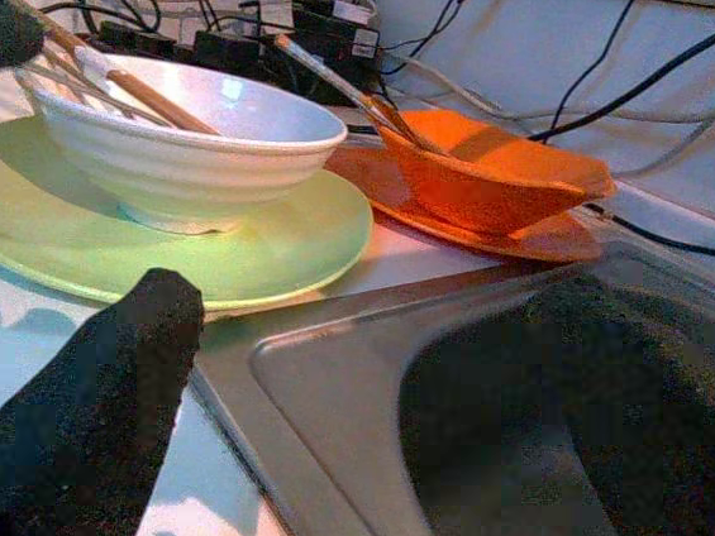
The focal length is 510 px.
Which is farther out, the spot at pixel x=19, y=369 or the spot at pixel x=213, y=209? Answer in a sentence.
That's the spot at pixel x=213, y=209.

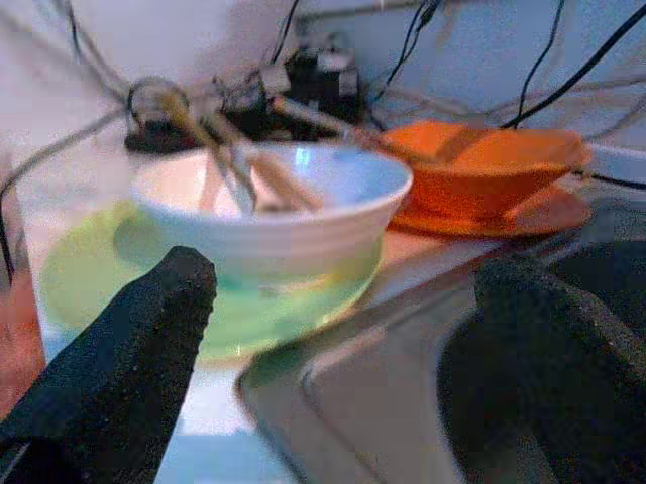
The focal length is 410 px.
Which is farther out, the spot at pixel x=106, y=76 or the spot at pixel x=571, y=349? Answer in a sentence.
That's the spot at pixel x=106, y=76.

